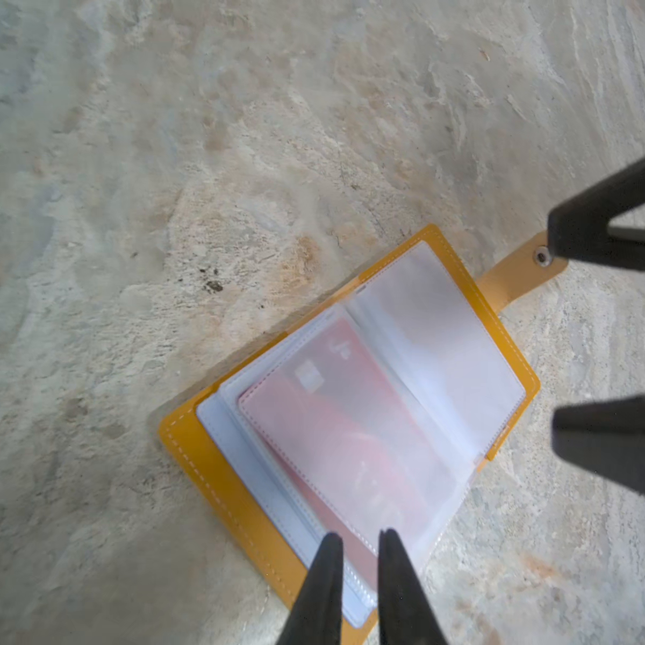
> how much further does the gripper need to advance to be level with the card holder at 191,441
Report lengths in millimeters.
~38mm
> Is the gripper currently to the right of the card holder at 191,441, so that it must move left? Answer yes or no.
yes
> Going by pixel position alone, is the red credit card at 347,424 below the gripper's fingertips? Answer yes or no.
no
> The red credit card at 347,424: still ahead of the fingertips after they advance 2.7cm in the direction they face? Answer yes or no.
yes
